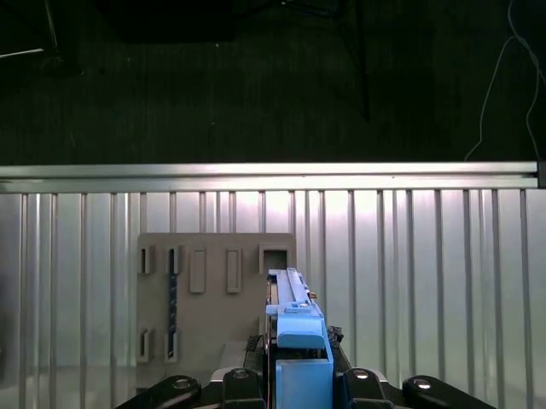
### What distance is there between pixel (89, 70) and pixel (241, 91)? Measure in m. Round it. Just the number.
0.6

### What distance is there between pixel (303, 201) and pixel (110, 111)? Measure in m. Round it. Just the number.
1.1

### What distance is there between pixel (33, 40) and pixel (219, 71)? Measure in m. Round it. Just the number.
0.7

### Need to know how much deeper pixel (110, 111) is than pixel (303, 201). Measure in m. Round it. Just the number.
0.8

